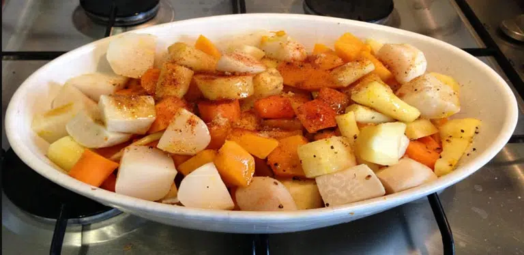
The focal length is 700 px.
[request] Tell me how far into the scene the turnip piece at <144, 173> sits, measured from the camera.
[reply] Estimated at 18.2 inches.
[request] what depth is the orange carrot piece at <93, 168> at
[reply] Approximately 18.4 inches.
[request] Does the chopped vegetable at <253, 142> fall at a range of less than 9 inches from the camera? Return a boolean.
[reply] false
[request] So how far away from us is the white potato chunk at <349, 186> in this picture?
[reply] The depth is 18.0 inches.
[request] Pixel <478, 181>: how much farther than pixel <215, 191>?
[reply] It's 4.0 inches deeper.
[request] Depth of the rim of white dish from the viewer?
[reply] Approximately 16.8 inches.
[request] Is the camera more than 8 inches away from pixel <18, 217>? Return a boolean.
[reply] true
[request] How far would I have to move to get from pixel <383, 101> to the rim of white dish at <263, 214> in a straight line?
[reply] 5.4 inches or so.
